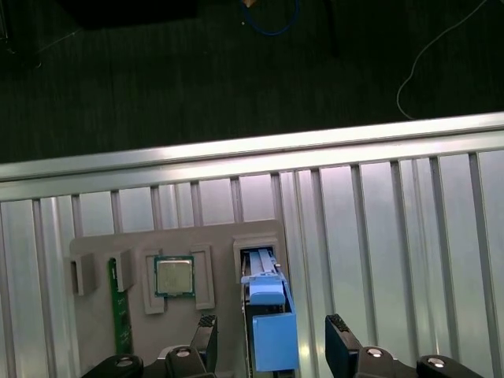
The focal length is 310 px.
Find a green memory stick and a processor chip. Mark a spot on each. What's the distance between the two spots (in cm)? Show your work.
Green memory stick: at (121, 314), depth ≈ 28.0 cm
Processor chip: at (174, 275), depth ≈ 28.3 cm
Gap in the image plane ≈ 5.9 cm
Depth gap = 28.3 - 28.0 = 0.3 cm
Total distance = √(gap in the image plane² + depth gap²) = √(5.9² + 0.3²) = 5.9 cm
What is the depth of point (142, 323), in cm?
29.5
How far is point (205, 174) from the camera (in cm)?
30.5
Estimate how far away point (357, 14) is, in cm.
111.9
